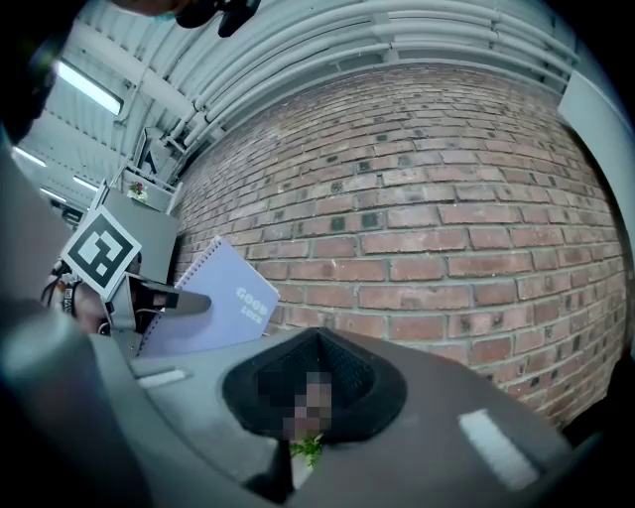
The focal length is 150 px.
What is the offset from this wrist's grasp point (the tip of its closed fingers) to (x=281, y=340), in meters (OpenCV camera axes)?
(-0.015, 0.000, -0.023)

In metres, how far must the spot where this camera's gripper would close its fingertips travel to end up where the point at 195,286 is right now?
0.192

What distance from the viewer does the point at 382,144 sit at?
37.7 cm

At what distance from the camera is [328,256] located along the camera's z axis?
35.9cm

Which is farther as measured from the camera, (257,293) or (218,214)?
(218,214)

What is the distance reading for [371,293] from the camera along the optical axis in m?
0.300

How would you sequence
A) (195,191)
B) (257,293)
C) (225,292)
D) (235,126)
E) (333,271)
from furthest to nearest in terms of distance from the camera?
(235,126), (195,191), (333,271), (257,293), (225,292)

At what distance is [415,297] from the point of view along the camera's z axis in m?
0.262

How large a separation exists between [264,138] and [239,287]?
33.30 inches

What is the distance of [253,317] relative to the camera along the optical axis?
262 millimetres

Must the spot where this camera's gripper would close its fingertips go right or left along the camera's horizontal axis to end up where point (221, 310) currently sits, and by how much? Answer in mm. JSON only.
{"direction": "left", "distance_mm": 153}

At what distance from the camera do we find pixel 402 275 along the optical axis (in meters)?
0.282

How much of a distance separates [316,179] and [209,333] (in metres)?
0.471

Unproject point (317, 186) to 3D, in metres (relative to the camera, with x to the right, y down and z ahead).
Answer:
(0.000, -0.208, 0.431)

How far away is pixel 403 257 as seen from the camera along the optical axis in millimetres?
290

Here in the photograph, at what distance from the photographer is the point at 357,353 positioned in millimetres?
69

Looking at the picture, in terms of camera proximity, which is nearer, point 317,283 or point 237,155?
point 317,283

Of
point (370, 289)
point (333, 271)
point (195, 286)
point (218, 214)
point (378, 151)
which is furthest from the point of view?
point (218, 214)

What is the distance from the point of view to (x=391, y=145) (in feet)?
1.193

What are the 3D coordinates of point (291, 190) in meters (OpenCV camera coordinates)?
(-0.090, -0.217, 0.475)

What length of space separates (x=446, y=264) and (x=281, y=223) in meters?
0.441

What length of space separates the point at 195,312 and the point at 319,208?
0.360m

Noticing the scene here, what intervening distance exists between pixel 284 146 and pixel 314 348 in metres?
0.742

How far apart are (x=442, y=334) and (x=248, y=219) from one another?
653 mm

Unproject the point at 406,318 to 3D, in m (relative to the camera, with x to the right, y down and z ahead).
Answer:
(0.174, 0.127, 0.258)

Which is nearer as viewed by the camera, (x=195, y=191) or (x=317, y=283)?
(x=317, y=283)

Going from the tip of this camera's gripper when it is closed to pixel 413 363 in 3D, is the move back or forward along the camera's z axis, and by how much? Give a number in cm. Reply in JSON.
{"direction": "back", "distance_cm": 5.2}
